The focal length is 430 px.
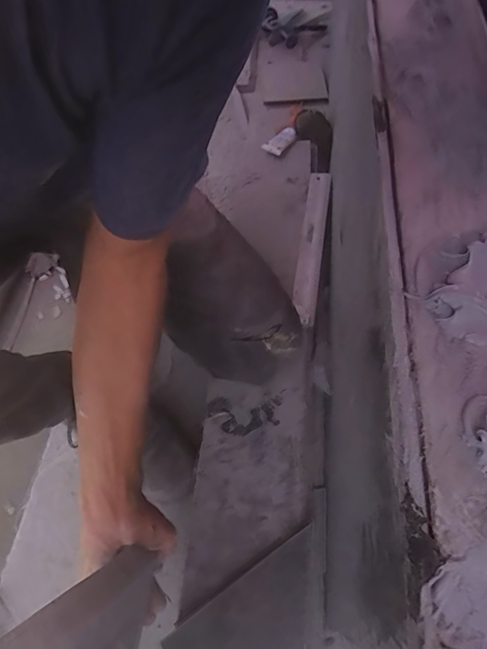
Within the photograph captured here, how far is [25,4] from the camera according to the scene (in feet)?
0.57

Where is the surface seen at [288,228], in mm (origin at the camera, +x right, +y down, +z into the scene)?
(85, -182, 814)

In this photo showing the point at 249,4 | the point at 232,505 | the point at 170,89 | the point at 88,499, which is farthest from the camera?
the point at 232,505

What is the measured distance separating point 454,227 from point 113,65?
0.28 m

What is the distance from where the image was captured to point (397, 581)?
23.8 centimetres

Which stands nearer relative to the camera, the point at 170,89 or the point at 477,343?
the point at 170,89

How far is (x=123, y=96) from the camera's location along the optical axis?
232 millimetres

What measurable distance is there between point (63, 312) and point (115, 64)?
176.0cm

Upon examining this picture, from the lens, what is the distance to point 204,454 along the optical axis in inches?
23.64

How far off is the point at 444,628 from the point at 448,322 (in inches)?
7.39

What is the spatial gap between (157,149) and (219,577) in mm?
475

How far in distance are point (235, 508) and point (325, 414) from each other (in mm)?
190

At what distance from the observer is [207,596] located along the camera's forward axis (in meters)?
0.50

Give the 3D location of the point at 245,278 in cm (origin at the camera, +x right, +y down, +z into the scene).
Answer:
(0.2, -5.6, 52.4)

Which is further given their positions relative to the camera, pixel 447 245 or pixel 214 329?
pixel 214 329

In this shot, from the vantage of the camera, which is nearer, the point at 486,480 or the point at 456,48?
the point at 486,480

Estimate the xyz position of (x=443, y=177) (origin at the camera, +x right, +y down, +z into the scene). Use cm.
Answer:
(18.9, -13.9, 40.8)

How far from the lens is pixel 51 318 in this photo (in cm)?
179.3

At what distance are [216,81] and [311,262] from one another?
1.680ft

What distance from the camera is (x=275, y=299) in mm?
551

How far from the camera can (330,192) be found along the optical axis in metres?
0.83

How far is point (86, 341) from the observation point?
40.1cm

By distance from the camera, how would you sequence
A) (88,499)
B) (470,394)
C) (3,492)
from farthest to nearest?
(3,492), (88,499), (470,394)
